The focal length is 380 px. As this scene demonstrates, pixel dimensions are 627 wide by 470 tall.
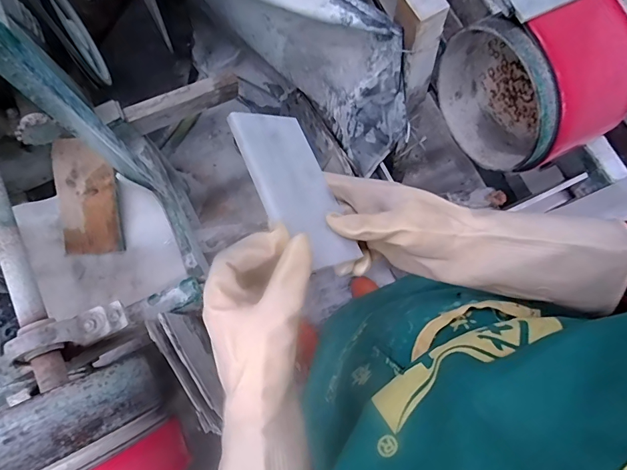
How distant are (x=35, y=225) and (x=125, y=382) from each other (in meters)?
0.488

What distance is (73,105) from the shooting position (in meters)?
0.522

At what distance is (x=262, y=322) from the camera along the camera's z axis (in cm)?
26.5

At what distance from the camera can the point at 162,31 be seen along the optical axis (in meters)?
1.309

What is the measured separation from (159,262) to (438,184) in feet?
3.225

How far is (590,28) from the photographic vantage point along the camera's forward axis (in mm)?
543

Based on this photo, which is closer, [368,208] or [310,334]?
[368,208]

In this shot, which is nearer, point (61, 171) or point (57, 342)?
point (57, 342)

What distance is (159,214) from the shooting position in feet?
2.752

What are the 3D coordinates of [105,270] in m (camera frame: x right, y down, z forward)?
(-0.454, 0.078, 0.817)

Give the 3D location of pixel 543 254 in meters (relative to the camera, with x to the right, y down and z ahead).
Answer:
(0.177, 0.015, 0.305)

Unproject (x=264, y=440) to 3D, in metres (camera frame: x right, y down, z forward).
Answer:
(-0.033, 0.138, 0.255)

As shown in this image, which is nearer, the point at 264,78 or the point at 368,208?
the point at 368,208

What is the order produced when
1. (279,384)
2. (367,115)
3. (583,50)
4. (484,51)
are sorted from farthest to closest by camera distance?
1. (367,115)
2. (484,51)
3. (583,50)
4. (279,384)

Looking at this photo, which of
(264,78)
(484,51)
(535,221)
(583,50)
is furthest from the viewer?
(264,78)

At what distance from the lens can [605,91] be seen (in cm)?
57.3

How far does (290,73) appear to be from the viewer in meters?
1.030

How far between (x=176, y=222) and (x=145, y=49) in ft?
2.824

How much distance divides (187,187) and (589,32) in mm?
1089

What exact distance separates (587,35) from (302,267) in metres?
0.545

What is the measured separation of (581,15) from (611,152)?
1.281 feet

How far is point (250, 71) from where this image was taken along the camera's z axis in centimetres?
126.4

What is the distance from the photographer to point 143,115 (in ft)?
2.791
